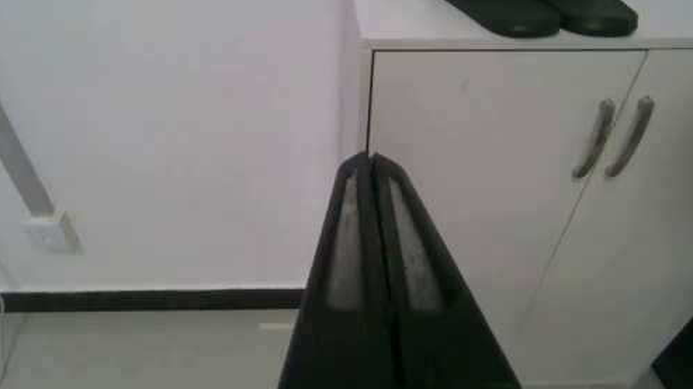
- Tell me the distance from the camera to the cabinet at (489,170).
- 53.6 centimetres
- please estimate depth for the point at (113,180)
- 87.8 centimetres
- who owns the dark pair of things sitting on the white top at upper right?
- Can't tell who owns them from the photo.
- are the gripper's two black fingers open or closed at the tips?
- They're closed, with the tips together.
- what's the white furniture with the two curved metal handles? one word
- Cabinet
